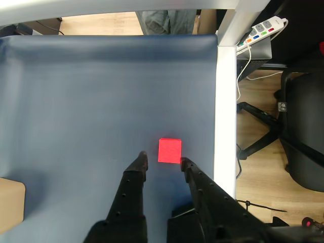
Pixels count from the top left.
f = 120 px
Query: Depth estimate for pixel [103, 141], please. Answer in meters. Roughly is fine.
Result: 0.21 meters
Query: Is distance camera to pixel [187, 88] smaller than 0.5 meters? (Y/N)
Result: Y
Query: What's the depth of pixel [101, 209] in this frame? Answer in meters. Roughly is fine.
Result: 0.21 meters
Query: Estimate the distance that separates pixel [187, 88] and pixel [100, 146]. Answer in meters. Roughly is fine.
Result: 0.18 meters
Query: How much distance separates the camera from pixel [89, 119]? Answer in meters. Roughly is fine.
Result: 0.22 meters
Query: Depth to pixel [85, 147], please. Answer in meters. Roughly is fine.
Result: 0.22 meters
